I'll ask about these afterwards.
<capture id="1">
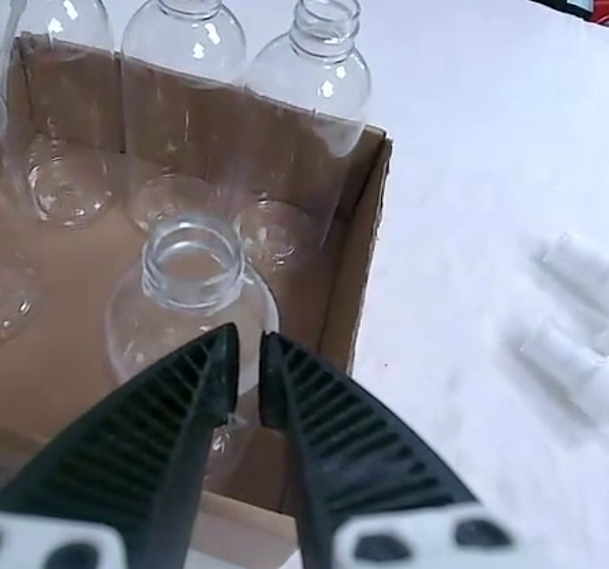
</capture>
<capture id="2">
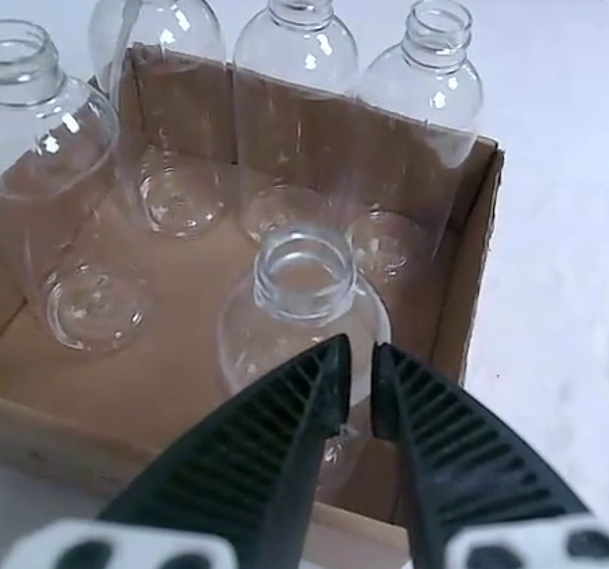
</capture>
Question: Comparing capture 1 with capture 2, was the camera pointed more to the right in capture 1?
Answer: yes

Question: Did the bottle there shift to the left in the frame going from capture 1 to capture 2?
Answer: no

